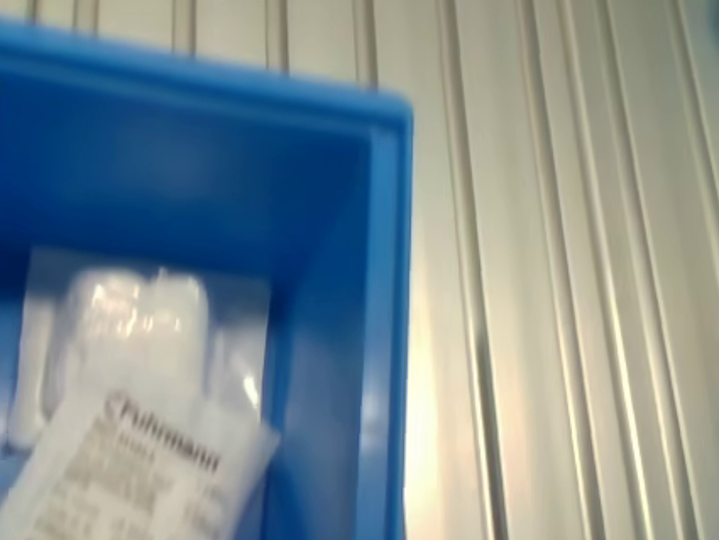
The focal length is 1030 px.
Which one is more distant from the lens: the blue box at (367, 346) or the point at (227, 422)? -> The point at (227, 422)
